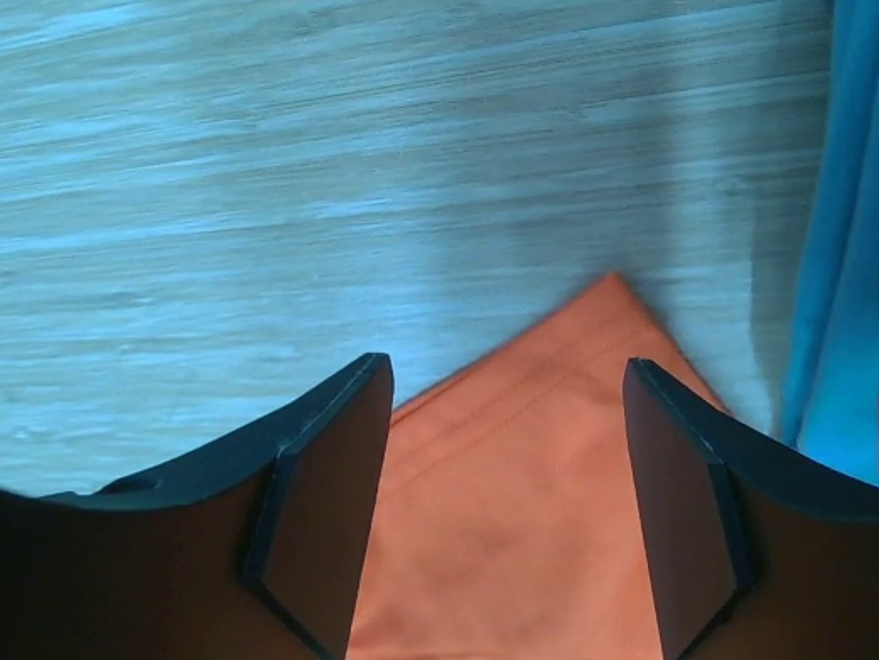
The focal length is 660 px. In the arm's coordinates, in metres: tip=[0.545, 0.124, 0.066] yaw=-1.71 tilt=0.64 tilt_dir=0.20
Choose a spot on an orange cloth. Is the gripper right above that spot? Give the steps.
Orange cloth: pixel (506, 571)
Where the gripper would land: (539, 314)
Error right in the picture ≈ -0.010 m
Error up in the picture ≈ -0.091 m
Picture right, in the arm's axes = (cos(yaw), sin(yaw)) = (cos(-1.71), sin(-1.71)) = (-0.139, -0.990)
Picture up, in the arm's axes = (-sin(yaw), cos(yaw)) = (0.990, -0.139)
Move = error right × picture right + error up × picture up = -0.010 × (-0.139, -0.990) + (-0.091) × (0.990, -0.139) = (-0.089, 0.023) m
New position = tip + move = (0.545, 0.124) + (-0.089, 0.023) = (0.456, 0.147) m
Distance to move = √((-0.089)² + 0.023²) = 0.092 m
Lined up (within 0.02 m)? 0.092 ≥ 0.02, so no
